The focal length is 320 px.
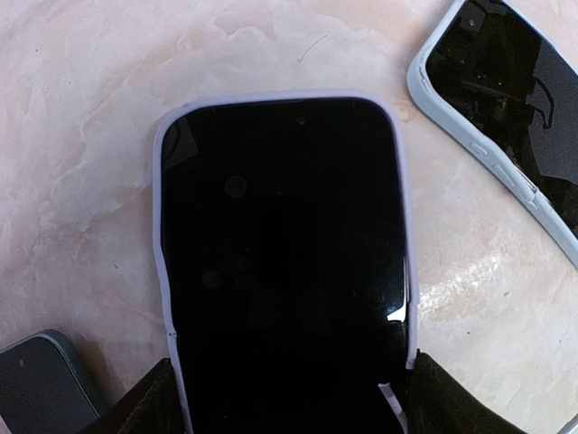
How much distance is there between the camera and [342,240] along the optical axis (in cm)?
8.7

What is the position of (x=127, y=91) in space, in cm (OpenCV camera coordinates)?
(-6.0, -4.6, 10.1)

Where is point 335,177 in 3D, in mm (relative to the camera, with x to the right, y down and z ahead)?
(13, -11, 88)

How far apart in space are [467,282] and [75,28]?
19.1cm

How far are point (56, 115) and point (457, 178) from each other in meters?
0.155

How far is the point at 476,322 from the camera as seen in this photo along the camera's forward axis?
99 mm

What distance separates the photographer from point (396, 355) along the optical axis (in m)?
0.085

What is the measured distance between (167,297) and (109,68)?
9.0 cm

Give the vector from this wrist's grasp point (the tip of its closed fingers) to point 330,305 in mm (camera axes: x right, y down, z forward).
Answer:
(10, -26, -8)

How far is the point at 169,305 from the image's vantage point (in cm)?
8.6

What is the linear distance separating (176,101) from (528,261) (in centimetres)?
14.5

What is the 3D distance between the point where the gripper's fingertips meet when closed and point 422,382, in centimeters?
4.0

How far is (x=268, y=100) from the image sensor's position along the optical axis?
8.9 centimetres

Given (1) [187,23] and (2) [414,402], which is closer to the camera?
(2) [414,402]

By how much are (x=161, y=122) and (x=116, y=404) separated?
0.290ft

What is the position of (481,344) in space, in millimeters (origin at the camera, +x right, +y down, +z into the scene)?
(72, 47, 98)

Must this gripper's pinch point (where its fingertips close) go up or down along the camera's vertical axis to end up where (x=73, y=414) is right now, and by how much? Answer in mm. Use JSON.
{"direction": "down", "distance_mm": 24}

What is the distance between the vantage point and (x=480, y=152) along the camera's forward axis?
97 millimetres

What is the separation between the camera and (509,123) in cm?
9.2

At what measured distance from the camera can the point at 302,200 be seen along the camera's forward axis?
88 millimetres

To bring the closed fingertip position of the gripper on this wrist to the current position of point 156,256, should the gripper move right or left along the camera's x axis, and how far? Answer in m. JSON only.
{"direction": "left", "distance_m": 0.041}

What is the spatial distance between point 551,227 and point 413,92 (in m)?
0.076

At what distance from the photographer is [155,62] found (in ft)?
0.333

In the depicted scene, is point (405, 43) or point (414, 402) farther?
point (405, 43)
